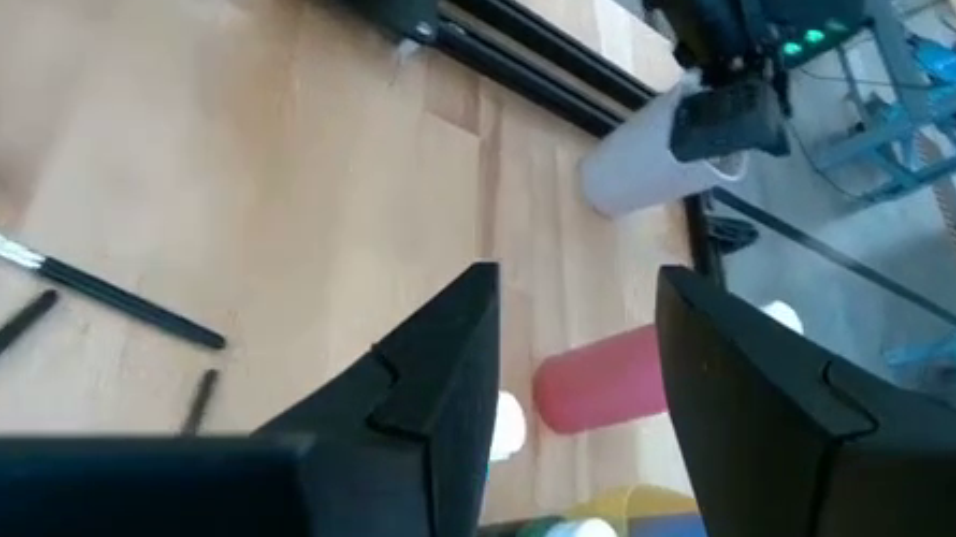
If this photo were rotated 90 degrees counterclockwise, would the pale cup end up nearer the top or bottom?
top
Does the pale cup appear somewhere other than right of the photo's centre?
no
